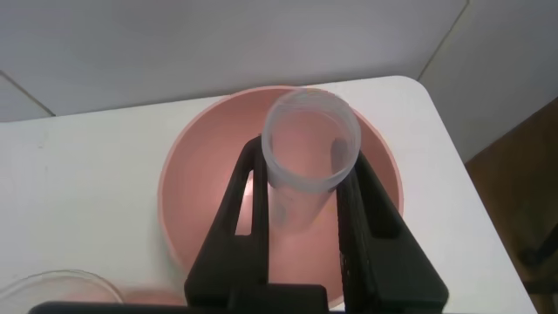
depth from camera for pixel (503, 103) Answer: 48.3 cm
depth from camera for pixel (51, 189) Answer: 24.6 cm
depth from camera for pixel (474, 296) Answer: 21.5 cm
